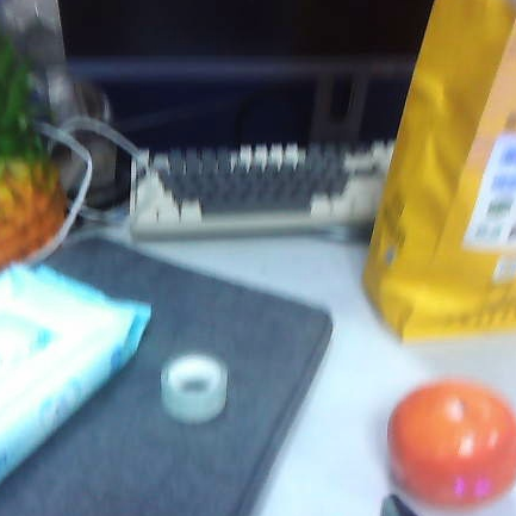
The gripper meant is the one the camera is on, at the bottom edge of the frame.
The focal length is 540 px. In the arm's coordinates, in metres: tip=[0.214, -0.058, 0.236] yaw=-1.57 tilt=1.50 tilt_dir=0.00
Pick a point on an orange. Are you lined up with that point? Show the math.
Orange: pixel (455, 437)
Going straight down, the gripper lands: below the picture
Offset right in the picture ≈ 0.133 m
Offset up in the picture ≈ 0.150 m
Picture right, in the arm's axes = (cos(yaw), sin(yaw)) = (cos(-1.57), sin(-1.57)) = (0.001, -1.000)
Picture up, in the arm's axes = (-sin(yaw), cos(yaw)) = (1.000, 0.001)
Move = offset right · picture right + offset up · picture up = 0.133 · (0.001, -1.000) + 0.150 · (1.000, 0.001) = (0.150, -0.133) m
Goal = tip + move = (0.214, -0.058) + (0.150, -0.133) = (0.364, -0.191) m
Distance to move = √(0.150² + (-0.133)²) = 0.200 m
Lined up (within 0.02 m)? 0.200 ≥ 0.02, so no
